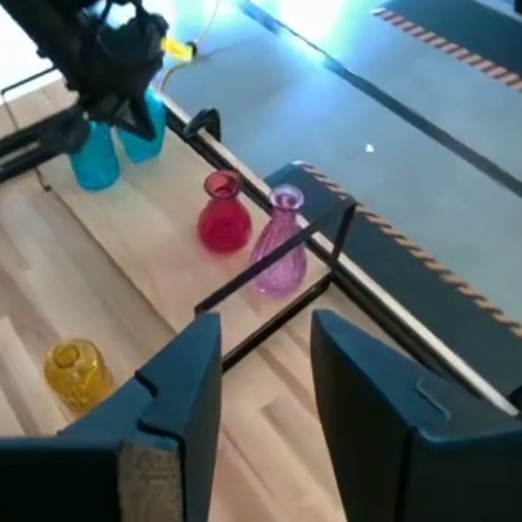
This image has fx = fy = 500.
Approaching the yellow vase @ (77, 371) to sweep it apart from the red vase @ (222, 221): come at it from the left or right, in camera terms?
right
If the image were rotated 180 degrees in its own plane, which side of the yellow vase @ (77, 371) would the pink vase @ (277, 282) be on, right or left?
left
